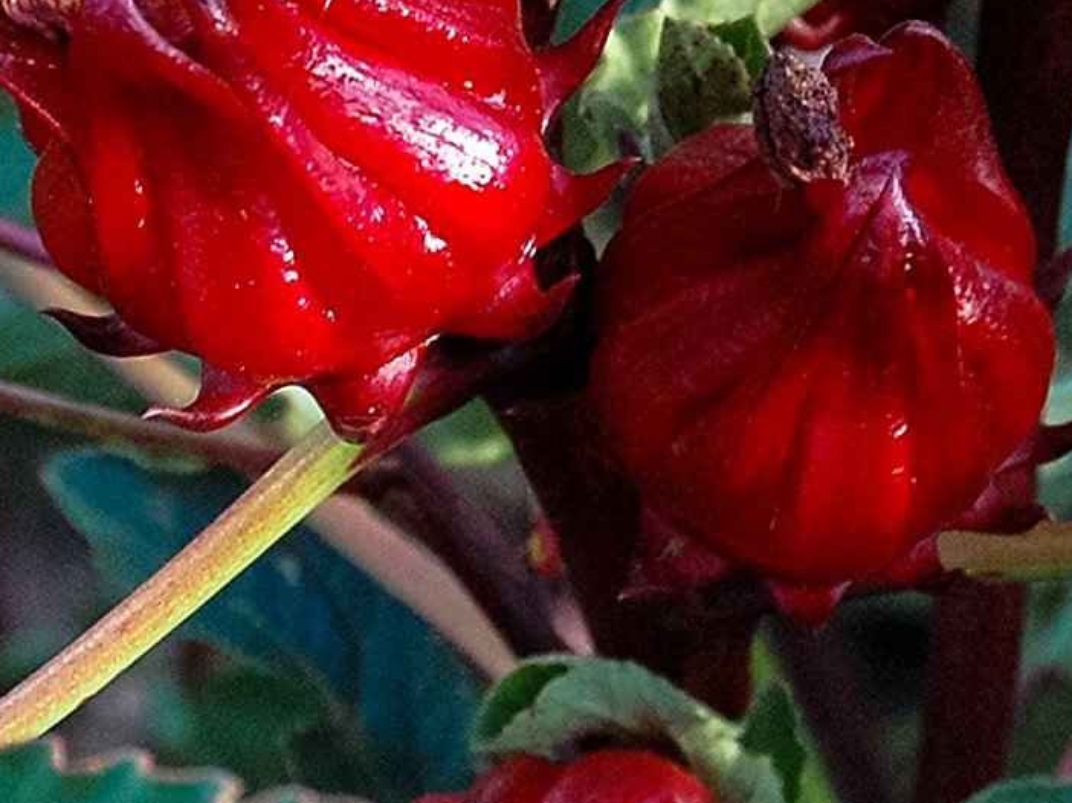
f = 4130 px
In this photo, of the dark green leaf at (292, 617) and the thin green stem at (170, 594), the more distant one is the dark green leaf.
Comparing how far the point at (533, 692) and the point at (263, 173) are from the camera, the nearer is the point at (263, 173).
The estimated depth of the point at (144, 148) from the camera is 0.26 m.
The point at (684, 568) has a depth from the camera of 0.29 m.
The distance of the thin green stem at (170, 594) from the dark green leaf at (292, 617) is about 0.11 m.
